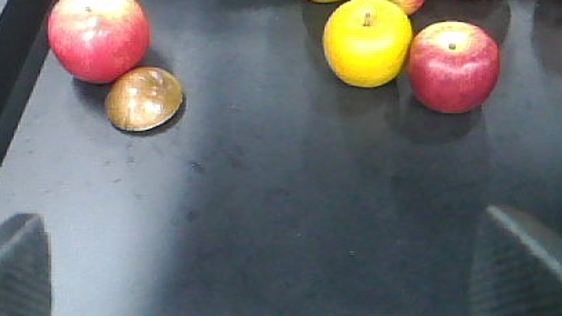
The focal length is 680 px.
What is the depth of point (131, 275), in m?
0.526
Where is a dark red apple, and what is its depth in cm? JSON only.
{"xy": [97, 25], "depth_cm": 62.0}
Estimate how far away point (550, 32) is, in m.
0.674
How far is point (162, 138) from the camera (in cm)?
61.9
